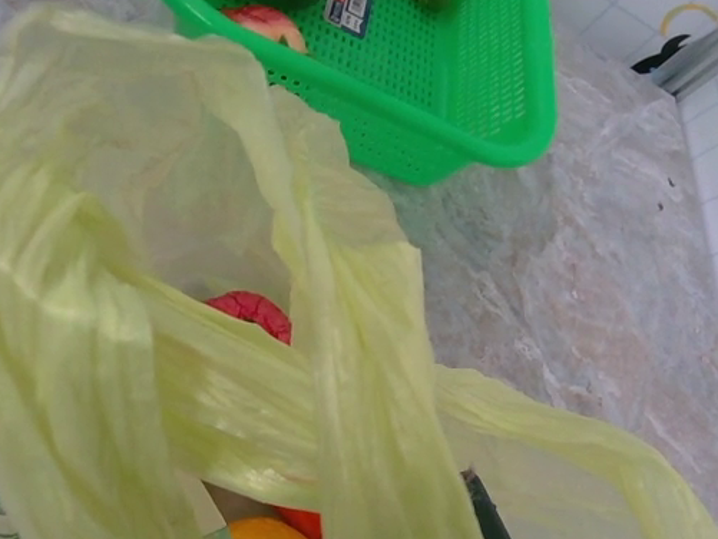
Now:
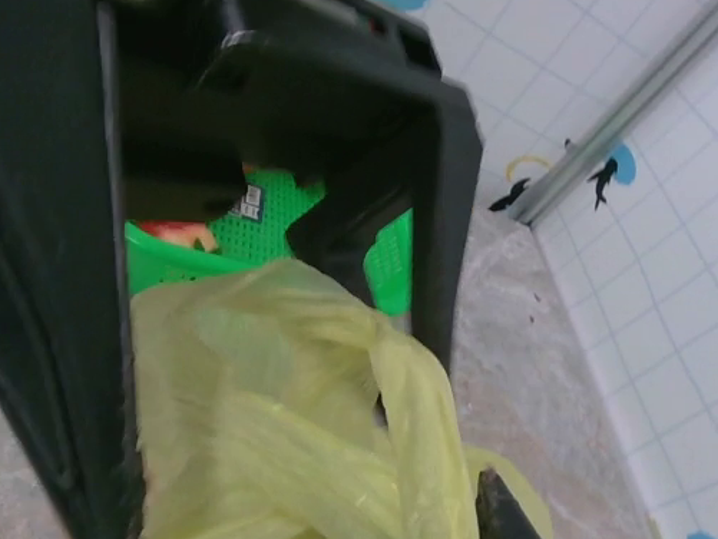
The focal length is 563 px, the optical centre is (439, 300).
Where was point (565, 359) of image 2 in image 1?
[691, 258]
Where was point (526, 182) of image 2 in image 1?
[684, 40]
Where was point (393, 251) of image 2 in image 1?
[516, 91]
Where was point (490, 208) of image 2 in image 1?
[633, 67]
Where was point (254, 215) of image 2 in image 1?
[356, 28]
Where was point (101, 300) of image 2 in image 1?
moved
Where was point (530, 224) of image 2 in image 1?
[677, 94]
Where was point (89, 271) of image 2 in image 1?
moved
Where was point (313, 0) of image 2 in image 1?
out of view
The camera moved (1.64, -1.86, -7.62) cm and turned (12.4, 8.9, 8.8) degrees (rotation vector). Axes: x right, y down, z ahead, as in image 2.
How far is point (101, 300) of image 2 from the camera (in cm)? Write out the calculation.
Same point in image 1: it moved, so can't triangulate
Depth by eye ≈ 7.5 cm
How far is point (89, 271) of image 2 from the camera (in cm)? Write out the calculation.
Same point in image 1: it moved, so can't triangulate
Depth by eye ≈ 7.4 cm
